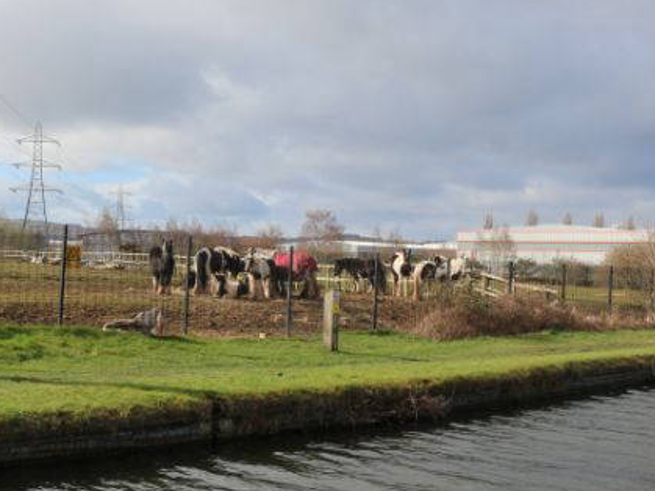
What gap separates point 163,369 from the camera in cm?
1347

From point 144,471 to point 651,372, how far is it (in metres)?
13.0

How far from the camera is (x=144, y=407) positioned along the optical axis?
9959 mm

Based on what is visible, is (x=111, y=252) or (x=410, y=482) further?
(x=111, y=252)

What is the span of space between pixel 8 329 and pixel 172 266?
10.00 metres

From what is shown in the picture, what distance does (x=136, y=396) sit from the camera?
10.4 meters

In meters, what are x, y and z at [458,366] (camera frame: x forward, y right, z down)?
(15.20, 2.21, 2.07)

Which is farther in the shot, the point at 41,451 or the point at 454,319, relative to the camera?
the point at 454,319

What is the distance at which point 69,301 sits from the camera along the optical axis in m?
21.4

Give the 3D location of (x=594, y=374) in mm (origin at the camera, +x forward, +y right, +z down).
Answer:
(17134, 4995, 2441)

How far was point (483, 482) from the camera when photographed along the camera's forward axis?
30.4ft

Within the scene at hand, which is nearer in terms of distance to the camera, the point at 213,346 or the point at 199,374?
the point at 199,374

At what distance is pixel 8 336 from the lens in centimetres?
1458

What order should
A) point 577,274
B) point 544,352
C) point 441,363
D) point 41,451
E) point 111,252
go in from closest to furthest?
point 41,451, point 441,363, point 544,352, point 111,252, point 577,274

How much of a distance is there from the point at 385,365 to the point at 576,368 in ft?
12.6

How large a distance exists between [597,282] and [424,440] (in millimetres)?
45447

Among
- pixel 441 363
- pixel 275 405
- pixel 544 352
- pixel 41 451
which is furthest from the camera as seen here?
pixel 544 352

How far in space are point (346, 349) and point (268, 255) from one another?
357 inches

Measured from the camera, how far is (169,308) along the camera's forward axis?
2114cm

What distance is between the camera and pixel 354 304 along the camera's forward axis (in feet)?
83.9

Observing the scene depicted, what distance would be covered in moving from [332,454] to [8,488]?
3.82 meters

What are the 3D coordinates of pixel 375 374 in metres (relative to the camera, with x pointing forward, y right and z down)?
(13.53, 0.72, 1.99)

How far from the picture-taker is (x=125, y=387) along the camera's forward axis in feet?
36.4
